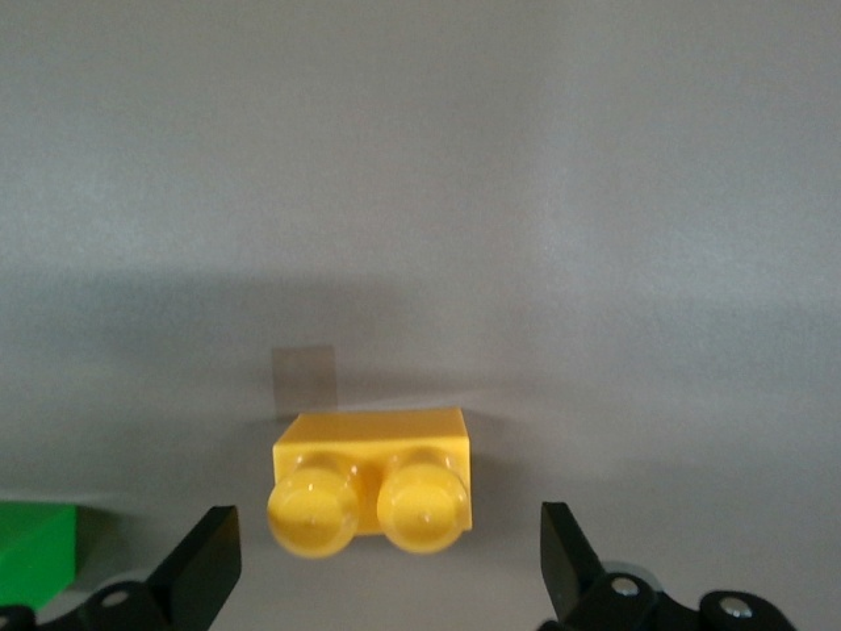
What is the fingertip distance to the block at (372, 481)? In cm, please.
=> 1.3 cm
The distance from the gripper fingertips to the green brick at (37, 552) is what?
(a) 28.3 cm (b) 42.0 cm (c) 12.8 cm (d) 19.0 cm
=> c
